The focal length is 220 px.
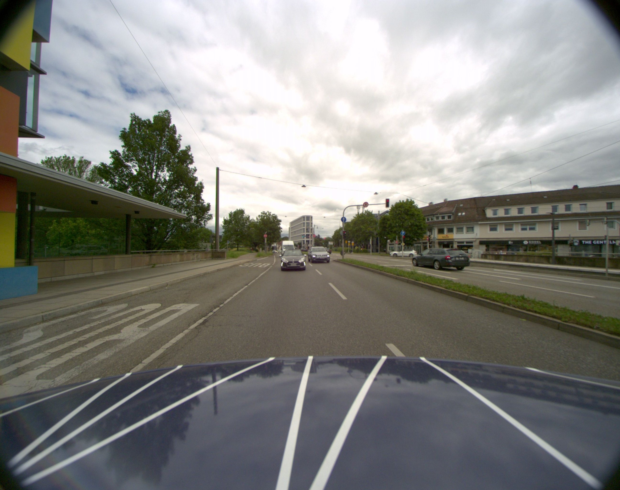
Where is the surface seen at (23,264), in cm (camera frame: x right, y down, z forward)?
(-975, 58, 739)

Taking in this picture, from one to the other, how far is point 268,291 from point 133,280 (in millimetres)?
6185

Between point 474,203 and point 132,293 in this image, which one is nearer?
point 132,293

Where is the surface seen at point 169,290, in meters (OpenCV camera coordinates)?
(-5.47, 1.65, 8.40)

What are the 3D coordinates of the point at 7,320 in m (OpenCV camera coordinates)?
(-6.26, 1.49, 4.49)

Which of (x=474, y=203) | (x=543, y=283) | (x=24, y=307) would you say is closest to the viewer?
(x=24, y=307)

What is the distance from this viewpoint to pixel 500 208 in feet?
131

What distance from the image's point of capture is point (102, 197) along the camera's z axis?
784 centimetres

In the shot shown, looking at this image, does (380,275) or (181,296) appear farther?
(380,275)

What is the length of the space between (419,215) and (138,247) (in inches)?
1712

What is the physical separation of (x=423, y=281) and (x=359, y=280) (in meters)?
3.13

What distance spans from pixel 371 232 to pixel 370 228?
3.13 metres

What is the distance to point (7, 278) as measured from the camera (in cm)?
550

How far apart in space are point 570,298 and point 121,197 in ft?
57.1

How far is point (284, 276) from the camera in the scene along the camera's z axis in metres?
12.7

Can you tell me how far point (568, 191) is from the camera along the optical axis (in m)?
39.1

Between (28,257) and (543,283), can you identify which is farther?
(543,283)

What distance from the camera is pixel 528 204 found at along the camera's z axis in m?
38.6

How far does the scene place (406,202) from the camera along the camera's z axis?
43.7 metres

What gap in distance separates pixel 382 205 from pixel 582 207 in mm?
38261

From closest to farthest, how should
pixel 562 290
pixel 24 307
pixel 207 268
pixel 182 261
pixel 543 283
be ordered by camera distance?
pixel 24 307 < pixel 562 290 < pixel 543 283 < pixel 207 268 < pixel 182 261

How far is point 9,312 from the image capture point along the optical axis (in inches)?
193

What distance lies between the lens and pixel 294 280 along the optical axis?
11.2m
